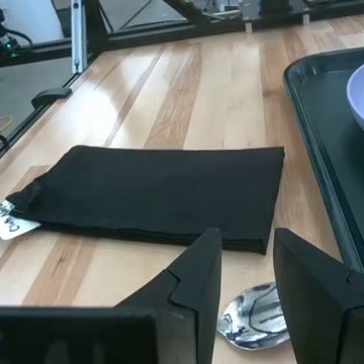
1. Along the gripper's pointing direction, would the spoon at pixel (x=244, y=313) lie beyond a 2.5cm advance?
Yes
